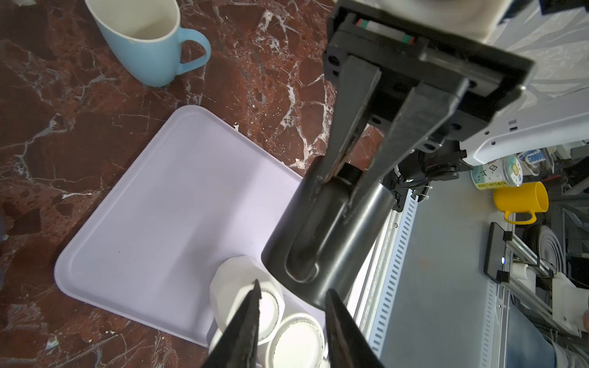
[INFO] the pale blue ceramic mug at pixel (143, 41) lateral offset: Left 0.156 m.
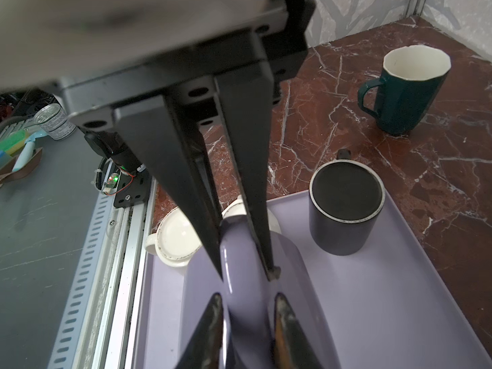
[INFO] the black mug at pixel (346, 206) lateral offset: Right 0.108 m.
